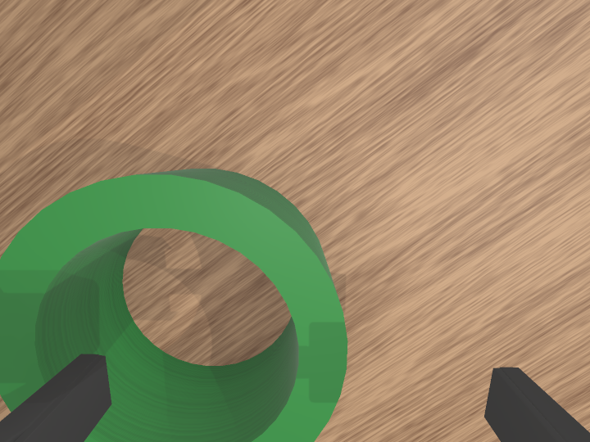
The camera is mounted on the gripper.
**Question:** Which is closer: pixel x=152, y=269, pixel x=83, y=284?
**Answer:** That would be pixel x=83, y=284.

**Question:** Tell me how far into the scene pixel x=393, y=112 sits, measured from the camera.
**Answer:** That's 12.6 cm.

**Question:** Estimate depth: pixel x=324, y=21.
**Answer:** The camera is 11.9 cm from pixel x=324, y=21.

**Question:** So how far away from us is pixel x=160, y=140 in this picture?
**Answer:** 12.7 cm.

